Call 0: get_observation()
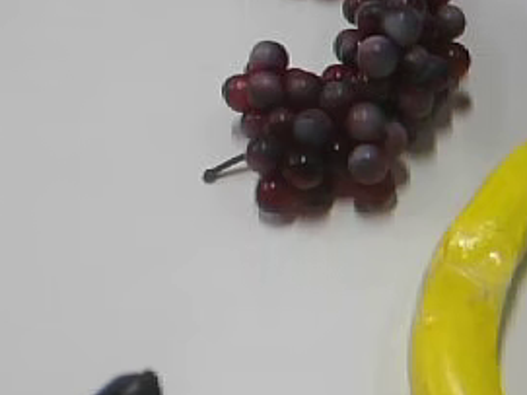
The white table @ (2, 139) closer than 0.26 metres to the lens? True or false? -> false
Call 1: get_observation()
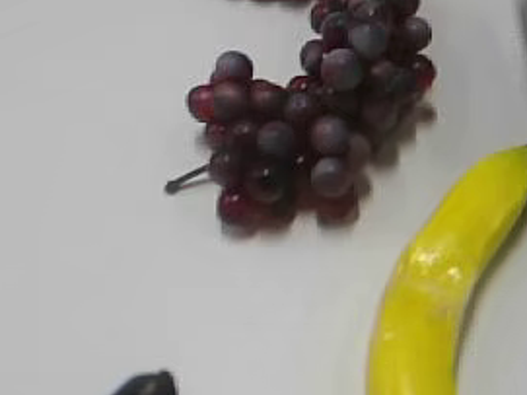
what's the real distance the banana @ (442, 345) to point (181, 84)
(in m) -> approx 0.229 metres
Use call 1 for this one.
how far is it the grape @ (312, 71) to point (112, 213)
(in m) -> The distance is about 0.121 metres.
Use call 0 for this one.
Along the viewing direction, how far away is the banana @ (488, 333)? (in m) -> Around 0.366 metres.
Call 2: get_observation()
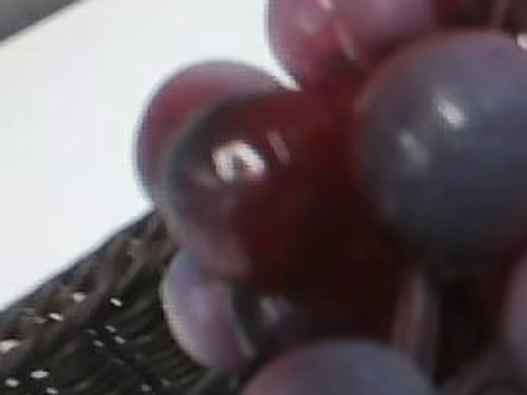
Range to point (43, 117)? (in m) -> Approximately 0.364 metres.
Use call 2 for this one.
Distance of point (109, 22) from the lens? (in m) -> Roughly 0.380 metres.
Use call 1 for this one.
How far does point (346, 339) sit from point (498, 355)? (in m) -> Approximately 0.065 metres.
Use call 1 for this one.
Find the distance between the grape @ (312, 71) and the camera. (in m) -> 0.484 metres from the camera.
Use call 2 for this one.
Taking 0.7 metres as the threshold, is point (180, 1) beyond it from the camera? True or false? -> false
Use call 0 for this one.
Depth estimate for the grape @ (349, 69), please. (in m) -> That's 0.476 metres.
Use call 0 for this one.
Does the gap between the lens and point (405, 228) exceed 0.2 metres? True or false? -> true
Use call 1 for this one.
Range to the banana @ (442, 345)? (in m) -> Its depth is about 0.371 metres.
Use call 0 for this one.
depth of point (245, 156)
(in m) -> Roughly 0.457 metres from the viewpoint.
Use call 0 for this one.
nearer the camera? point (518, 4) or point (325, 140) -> Point (325, 140) is in front.
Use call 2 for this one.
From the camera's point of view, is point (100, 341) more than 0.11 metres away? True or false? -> true
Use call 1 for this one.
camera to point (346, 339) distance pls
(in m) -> 0.410 metres from the camera.
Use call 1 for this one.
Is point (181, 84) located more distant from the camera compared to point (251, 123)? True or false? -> true
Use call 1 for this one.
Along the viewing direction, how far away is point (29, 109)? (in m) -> It's roughly 0.519 metres from the lens.
